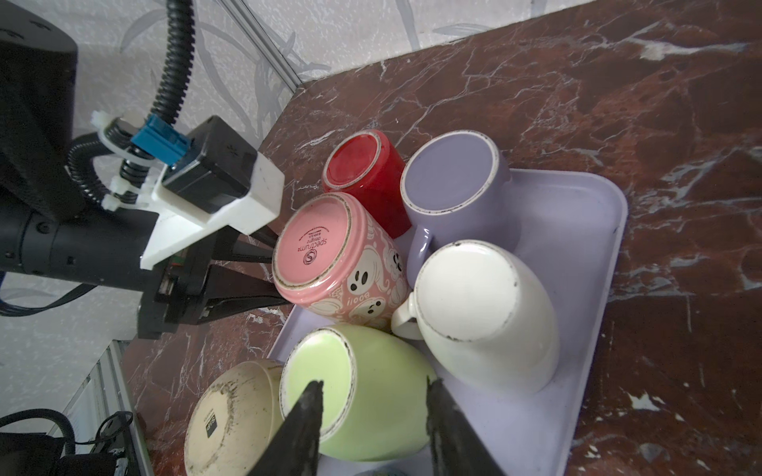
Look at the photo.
In this image, the depth of the handle located at (424, 243) is roughly 203 mm.
Depth-wise, along the approach, the red cup located at (363, 167) lies in front of the fingers by 196 mm.
Measured left/right from the fingertips, the lavender cup located at (456, 175) sits 64 mm right.
